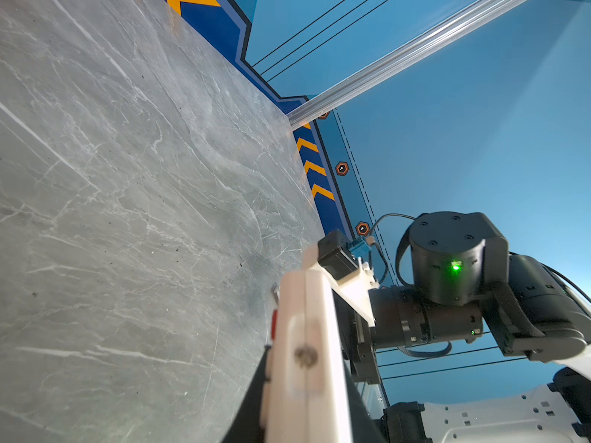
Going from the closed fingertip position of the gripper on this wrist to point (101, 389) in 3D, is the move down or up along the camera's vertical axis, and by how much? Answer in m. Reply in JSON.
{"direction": "down", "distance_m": 0.059}

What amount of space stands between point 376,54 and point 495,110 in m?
0.353

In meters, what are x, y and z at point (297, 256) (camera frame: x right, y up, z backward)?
(0.004, -0.068, -0.532)

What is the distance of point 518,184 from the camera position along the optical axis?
2.049 feet

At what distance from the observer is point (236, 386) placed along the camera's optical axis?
280 millimetres

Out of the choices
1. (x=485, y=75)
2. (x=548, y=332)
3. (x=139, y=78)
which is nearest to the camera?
(x=548, y=332)

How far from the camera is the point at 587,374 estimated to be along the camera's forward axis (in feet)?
0.852

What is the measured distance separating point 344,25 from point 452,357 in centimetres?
85.8

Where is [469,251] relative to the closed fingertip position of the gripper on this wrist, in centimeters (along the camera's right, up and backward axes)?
(13.7, 2.7, -10.0)

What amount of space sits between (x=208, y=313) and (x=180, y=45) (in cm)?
38.1

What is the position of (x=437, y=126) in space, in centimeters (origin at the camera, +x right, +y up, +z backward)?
(40.9, 25.7, -70.2)

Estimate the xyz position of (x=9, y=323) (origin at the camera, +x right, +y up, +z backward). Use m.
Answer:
(-0.165, -0.055, -0.148)

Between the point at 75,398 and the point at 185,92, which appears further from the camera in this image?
the point at 185,92

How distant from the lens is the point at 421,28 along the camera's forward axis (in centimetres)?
66.6

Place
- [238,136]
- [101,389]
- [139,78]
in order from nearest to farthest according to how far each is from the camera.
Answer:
1. [101,389]
2. [139,78]
3. [238,136]

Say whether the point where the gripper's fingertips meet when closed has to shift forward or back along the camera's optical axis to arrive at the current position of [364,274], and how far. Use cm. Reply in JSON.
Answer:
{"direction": "forward", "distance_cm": 14.0}

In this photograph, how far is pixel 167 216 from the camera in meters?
0.268

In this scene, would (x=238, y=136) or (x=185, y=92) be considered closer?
(x=185, y=92)

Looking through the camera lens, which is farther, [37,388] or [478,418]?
[478,418]

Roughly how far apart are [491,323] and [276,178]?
17.43 inches

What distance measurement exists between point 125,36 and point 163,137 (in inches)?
4.72

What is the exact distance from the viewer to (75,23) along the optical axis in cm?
24.3

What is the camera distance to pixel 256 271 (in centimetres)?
38.0

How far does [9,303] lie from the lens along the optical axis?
15.0 centimetres

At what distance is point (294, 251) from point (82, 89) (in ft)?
1.287

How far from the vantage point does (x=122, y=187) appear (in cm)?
23.4

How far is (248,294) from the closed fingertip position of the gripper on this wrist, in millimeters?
265
